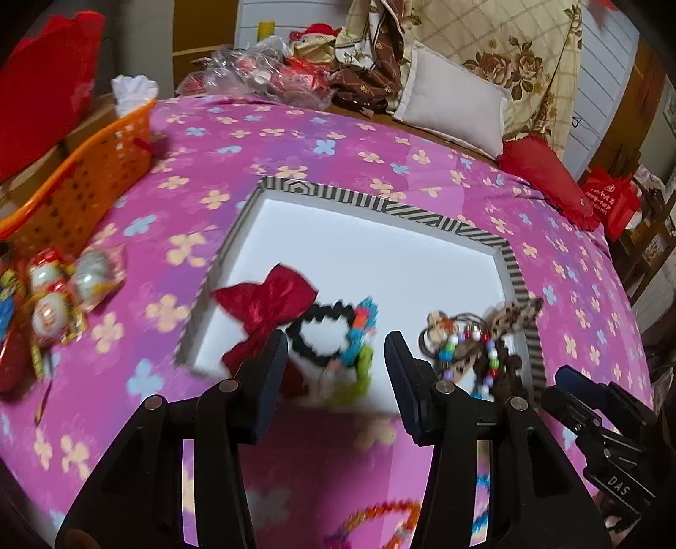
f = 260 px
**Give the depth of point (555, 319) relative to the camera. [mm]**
It's roughly 281 mm from the lens.

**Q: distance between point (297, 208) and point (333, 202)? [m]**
Best guess: 0.043 m.

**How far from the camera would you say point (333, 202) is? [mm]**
Somewhere near 296 mm.

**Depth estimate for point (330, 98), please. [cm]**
Its depth is about 65.3 cm.

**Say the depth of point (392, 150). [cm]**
Roughly 46.1 cm from the viewpoint.

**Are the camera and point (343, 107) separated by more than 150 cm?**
No.

